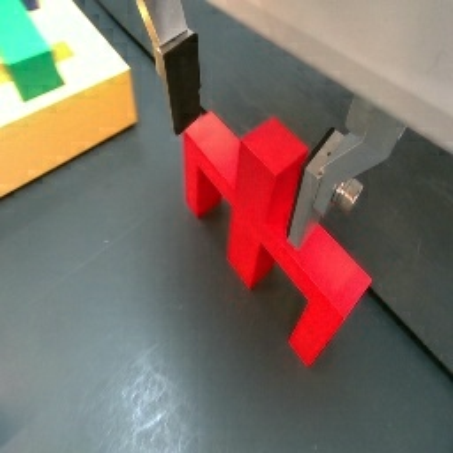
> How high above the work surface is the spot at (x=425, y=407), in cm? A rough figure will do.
roughly 0 cm
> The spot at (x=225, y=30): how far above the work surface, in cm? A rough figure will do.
roughly 6 cm
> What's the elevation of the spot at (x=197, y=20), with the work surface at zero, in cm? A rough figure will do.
roughly 5 cm
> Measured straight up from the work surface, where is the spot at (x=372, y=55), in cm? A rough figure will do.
roughly 18 cm
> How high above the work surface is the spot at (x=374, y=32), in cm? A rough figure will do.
roughly 18 cm
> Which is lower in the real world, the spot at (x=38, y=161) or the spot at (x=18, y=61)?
the spot at (x=38, y=161)
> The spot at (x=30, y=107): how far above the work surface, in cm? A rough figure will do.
roughly 5 cm
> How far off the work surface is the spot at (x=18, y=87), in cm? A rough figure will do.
roughly 6 cm
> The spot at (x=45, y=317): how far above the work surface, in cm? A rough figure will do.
roughly 0 cm
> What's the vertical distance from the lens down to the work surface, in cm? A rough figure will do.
roughly 21 cm
